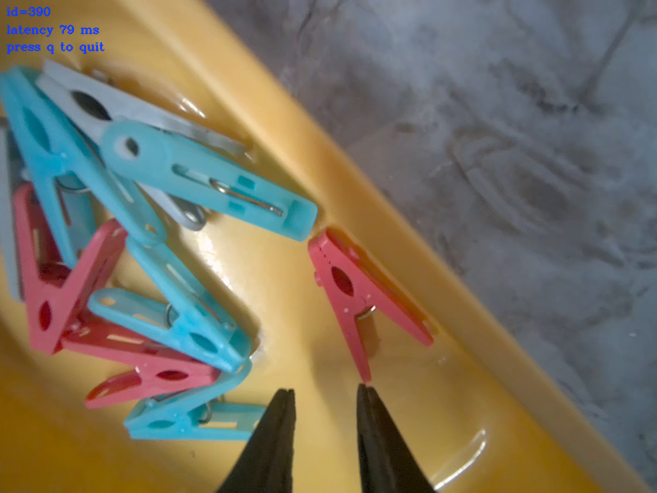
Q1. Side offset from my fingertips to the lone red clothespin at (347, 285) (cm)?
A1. 0.7 to the right

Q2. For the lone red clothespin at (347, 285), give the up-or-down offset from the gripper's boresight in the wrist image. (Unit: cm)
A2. 3.2 up

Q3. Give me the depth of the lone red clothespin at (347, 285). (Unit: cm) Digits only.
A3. 9.9

